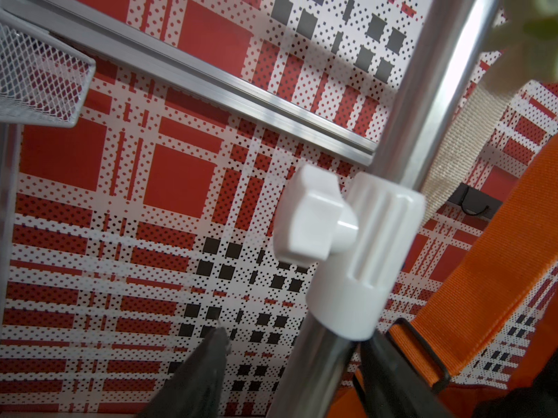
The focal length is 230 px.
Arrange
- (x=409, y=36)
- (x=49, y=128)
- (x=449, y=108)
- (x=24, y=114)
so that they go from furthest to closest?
(x=409, y=36) > (x=49, y=128) > (x=24, y=114) > (x=449, y=108)

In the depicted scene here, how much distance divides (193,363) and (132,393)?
421mm

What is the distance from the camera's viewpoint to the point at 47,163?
26.1cm

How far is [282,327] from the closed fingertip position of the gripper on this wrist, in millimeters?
333

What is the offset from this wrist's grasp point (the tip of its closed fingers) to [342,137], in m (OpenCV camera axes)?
(0.071, -0.130, 0.179)

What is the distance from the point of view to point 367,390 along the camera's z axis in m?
0.088

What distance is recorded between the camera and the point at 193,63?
230 millimetres

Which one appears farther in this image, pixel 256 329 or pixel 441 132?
pixel 256 329

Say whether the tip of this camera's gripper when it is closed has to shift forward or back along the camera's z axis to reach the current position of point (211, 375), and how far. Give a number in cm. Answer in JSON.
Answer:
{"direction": "back", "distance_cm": 1.8}

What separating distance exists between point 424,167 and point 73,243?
365 millimetres

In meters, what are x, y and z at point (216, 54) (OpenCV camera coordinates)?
(-0.066, -0.156, 0.256)

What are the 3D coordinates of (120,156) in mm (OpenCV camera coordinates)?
(-176, -55, 272)

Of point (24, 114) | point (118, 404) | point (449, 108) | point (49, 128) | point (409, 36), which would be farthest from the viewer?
point (118, 404)

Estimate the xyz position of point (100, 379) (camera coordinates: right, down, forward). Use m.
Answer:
(-0.256, 0.231, 0.356)

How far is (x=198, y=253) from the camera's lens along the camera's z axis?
1.075 feet

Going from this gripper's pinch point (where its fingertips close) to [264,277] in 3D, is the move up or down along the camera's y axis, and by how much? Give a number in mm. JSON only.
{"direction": "down", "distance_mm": 48}

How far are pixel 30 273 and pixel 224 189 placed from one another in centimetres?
24.0

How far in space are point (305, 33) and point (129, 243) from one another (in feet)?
1.036

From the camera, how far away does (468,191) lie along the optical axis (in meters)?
0.324

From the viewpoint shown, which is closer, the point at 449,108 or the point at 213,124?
the point at 449,108

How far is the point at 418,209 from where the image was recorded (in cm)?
6.4

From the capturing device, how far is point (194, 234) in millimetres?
318

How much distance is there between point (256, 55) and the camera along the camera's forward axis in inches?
10.36

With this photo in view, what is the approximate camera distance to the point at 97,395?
0.364 m

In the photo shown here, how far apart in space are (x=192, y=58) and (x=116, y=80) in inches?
3.42

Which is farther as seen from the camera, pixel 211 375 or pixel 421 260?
pixel 421 260

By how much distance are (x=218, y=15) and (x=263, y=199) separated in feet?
0.640
